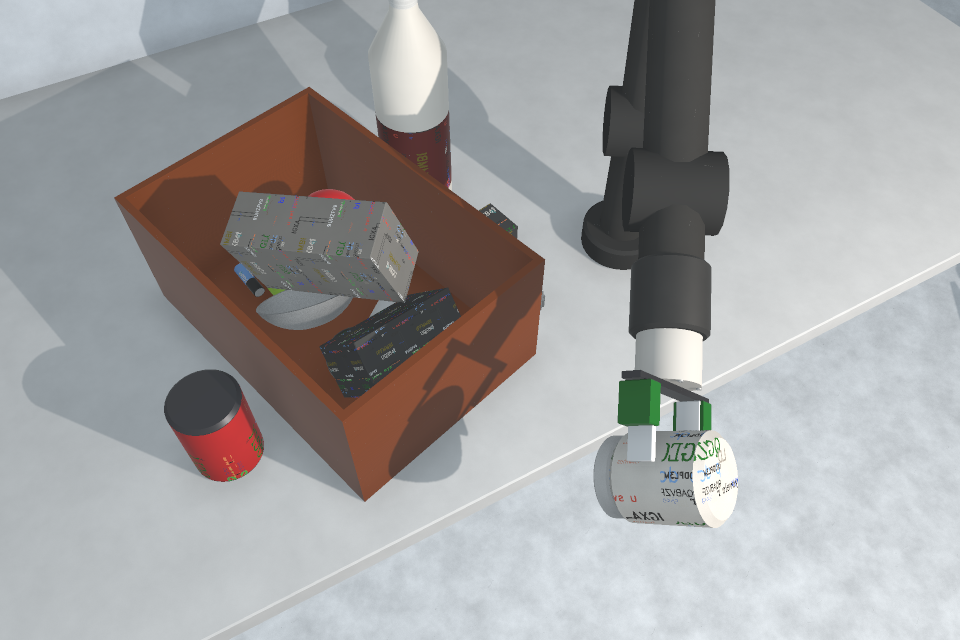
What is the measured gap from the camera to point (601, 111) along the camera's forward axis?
1203 millimetres

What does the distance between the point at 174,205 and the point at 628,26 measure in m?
0.80

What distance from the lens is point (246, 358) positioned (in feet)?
2.79

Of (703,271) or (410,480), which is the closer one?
(703,271)

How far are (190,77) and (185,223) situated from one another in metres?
0.41

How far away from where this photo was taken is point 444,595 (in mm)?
1576

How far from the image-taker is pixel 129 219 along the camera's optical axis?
871 mm

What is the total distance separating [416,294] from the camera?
0.89m

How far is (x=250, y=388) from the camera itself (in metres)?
0.92

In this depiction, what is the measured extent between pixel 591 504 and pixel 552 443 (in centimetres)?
85.5

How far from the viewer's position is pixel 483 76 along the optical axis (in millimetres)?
1251

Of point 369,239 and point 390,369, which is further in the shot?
point 390,369

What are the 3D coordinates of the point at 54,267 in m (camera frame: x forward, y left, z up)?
(1.027, 0.536, 0.066)

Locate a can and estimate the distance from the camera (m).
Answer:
(214, 424), 0.771 m

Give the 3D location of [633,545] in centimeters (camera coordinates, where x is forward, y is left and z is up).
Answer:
(163.5, -30.8, -45.2)

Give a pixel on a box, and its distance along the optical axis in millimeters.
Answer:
(387, 340), 804 millimeters

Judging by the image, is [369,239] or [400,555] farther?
[400,555]

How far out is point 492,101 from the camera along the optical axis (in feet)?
3.99

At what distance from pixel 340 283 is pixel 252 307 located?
0.21 m
